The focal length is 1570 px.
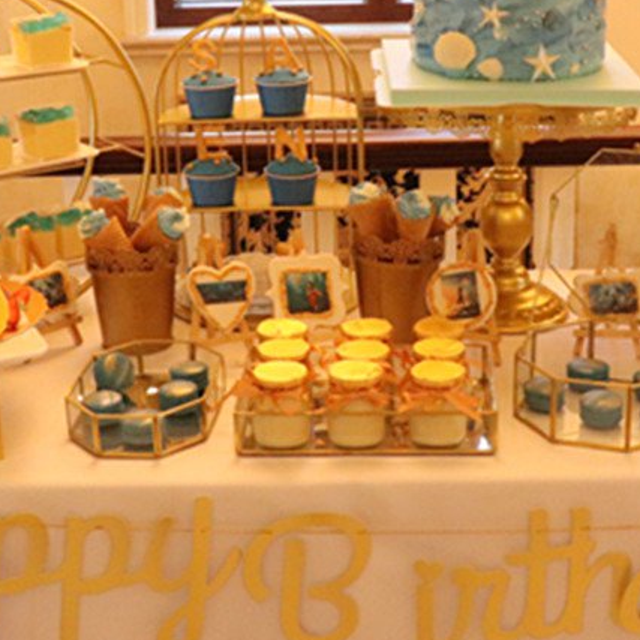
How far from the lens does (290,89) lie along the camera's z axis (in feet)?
7.21

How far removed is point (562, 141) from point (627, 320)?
0.57 meters

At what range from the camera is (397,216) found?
205cm

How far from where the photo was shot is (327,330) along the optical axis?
1993 mm

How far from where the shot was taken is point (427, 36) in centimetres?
198

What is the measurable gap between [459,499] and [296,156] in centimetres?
66

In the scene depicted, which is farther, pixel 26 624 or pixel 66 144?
pixel 66 144

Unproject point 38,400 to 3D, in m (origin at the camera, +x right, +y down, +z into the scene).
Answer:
(-0.35, 0.10, 1.95)

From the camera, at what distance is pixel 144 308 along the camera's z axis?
2.04m

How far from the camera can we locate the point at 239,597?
70.4 inches

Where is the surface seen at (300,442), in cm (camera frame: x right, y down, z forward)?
(-2, 14, 179)

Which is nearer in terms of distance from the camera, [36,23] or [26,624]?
[26,624]

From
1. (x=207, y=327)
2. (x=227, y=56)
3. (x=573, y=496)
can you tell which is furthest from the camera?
(x=227, y=56)

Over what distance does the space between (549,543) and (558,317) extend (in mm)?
461

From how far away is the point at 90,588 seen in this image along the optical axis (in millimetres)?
1757

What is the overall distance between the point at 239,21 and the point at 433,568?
906 mm

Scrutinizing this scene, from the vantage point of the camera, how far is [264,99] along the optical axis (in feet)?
7.25

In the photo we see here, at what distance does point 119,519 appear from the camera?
5.71ft

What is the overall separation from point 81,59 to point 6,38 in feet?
9.30

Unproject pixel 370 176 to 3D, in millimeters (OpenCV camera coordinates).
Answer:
(87, -245, 2666)

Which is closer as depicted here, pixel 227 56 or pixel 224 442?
pixel 224 442

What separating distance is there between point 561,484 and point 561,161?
2.95 ft

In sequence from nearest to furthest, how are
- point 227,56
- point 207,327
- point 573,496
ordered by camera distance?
point 573,496 < point 207,327 < point 227,56
